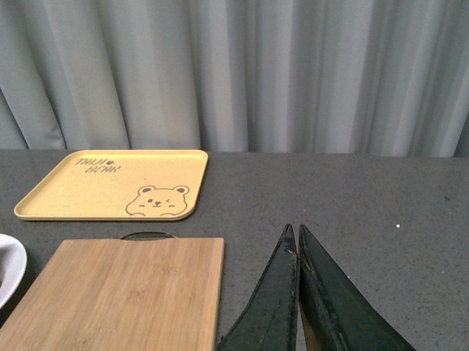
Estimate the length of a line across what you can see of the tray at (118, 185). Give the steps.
Real size ≈ 31.0 cm
Edges: (36, 185), (200, 185)
Apparent size = 200 - 36 = 164 px
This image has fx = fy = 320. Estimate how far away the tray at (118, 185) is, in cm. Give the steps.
Depth = focal length · real size / apparent size = 320 · 31.0 / 164 = 60.5 cm
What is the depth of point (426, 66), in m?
0.64
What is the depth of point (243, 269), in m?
0.45
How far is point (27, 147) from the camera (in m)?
0.76
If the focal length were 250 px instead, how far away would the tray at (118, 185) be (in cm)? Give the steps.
Depth = focal length · real size / apparent size = 250 · 31.0 / 164 = 47.3 cm
